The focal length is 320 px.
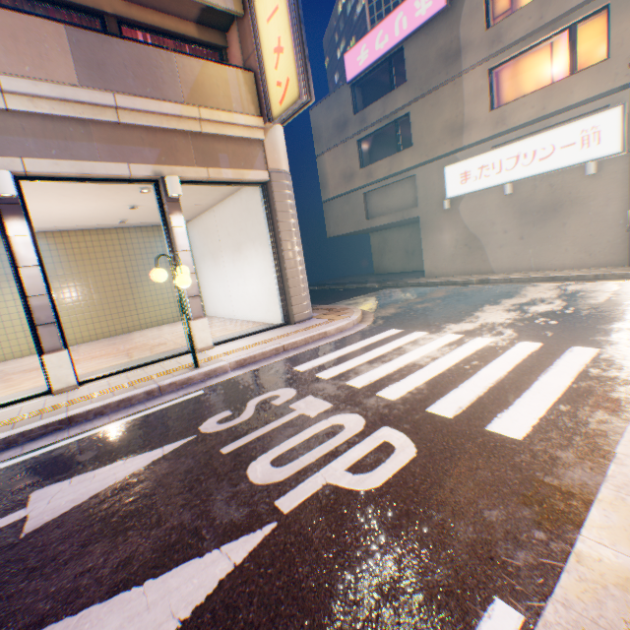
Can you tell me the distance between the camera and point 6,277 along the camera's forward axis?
36.5 feet

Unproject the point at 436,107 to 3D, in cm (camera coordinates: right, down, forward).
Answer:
(571, -973, 1479)

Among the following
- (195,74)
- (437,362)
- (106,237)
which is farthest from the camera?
(106,237)

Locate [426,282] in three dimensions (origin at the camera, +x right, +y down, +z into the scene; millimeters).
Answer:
(5442, -1606, 15344)

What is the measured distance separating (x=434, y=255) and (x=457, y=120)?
6105 mm

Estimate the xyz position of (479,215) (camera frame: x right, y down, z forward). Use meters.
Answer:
(7.51, -4.55, 14.35)

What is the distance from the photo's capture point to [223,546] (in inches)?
95.6

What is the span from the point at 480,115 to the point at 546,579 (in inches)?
644

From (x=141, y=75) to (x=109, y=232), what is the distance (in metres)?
7.94

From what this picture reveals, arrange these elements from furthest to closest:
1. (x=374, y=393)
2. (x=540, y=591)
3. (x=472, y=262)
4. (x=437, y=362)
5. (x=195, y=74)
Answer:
(x=472, y=262), (x=195, y=74), (x=437, y=362), (x=374, y=393), (x=540, y=591)

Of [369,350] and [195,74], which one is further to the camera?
[195,74]

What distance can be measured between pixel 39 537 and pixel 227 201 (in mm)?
10289

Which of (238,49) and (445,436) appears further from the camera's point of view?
(238,49)

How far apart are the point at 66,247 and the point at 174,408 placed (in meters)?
10.8

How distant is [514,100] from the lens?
12.5m

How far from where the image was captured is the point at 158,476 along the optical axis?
3.44m

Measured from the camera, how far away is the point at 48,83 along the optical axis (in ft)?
19.3

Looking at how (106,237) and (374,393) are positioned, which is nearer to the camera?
(374,393)

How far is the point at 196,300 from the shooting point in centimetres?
791

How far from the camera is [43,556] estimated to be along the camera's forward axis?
2.60 meters

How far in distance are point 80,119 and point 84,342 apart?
919 centimetres

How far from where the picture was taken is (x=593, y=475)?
101 inches

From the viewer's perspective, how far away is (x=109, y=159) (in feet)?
21.9
